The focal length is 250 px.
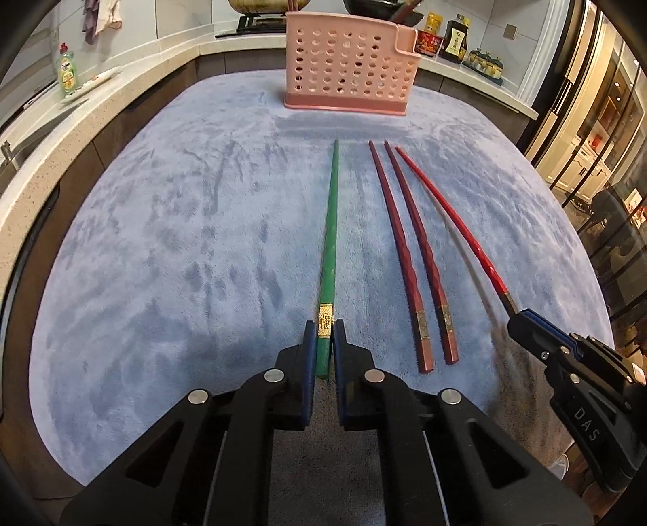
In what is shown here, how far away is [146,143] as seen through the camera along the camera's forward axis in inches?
9.45

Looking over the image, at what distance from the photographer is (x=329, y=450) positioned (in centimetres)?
10.5

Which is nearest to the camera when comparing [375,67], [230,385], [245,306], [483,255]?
[230,385]

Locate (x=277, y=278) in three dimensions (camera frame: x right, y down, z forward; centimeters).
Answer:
(-3.0, 1.1, 15.9)

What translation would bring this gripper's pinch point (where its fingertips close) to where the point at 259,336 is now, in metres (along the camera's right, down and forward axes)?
(-0.038, 0.008, 0.007)

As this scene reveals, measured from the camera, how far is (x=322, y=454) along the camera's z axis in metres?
0.104

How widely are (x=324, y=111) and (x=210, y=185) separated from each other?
7.85 inches

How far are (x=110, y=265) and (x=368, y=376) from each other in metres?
0.203

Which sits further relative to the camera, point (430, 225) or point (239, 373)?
point (430, 225)

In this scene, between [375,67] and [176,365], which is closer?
[176,365]

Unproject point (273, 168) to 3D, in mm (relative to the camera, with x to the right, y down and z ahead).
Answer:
(-47, -87, 217)

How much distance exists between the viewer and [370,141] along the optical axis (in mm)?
257

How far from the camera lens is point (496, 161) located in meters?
0.291

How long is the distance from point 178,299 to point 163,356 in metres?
0.039

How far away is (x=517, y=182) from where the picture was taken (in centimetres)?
27.0

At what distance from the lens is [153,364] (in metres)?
0.117

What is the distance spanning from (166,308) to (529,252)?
0.326 metres

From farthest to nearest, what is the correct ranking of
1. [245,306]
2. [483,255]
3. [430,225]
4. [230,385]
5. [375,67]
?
1. [375,67]
2. [430,225]
3. [483,255]
4. [245,306]
5. [230,385]

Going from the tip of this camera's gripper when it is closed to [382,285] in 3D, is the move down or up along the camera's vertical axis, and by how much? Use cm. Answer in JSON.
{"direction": "up", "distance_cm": 1.9}

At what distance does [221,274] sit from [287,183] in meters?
0.100

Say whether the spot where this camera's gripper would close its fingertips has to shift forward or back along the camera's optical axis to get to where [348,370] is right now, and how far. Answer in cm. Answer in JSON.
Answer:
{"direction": "back", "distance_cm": 4.9}

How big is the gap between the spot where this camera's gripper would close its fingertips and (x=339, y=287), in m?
0.036

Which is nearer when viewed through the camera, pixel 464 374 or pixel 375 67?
pixel 464 374

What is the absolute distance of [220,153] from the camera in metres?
0.226

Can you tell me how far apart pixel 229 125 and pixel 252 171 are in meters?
0.113

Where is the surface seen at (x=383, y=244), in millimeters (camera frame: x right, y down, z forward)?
(44, -13, 181)

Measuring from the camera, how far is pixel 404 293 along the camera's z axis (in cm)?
16.1
